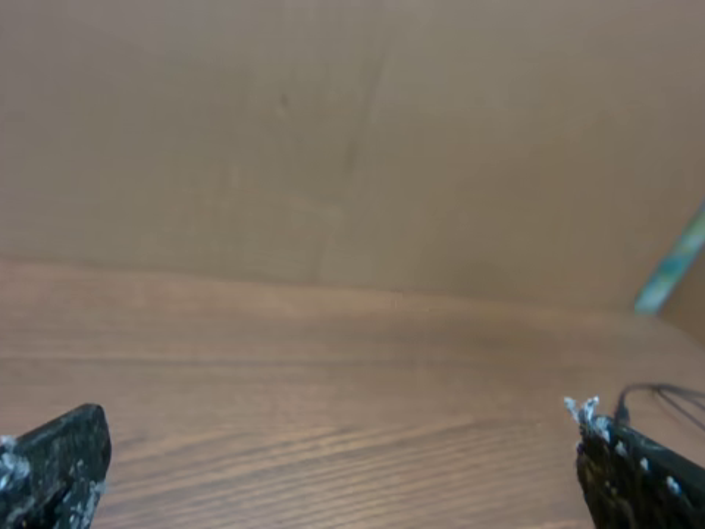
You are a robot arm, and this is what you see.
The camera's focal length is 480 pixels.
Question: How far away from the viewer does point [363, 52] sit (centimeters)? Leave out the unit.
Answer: 53.6

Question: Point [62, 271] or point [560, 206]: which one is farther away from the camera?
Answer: point [560, 206]

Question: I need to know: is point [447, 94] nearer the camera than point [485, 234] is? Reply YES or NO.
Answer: YES.

